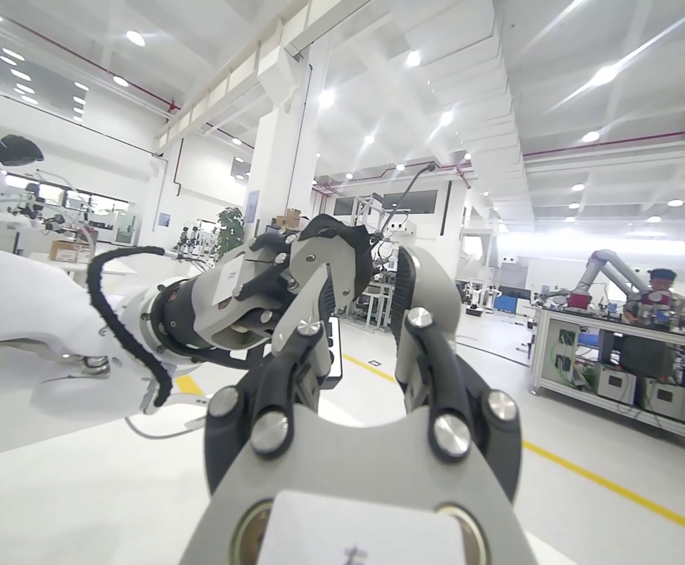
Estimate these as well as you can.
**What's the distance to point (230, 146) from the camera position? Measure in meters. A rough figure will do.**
Roughly 6.66 meters

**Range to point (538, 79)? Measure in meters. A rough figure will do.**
Roughly 4.20 meters

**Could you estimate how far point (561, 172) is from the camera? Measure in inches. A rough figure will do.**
Roughly 211 inches

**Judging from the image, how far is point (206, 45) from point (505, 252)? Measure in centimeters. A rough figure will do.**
Roughly 837 centimeters

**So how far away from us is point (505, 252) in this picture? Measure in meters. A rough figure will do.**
Roughly 6.30 meters

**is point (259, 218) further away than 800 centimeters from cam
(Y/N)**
N

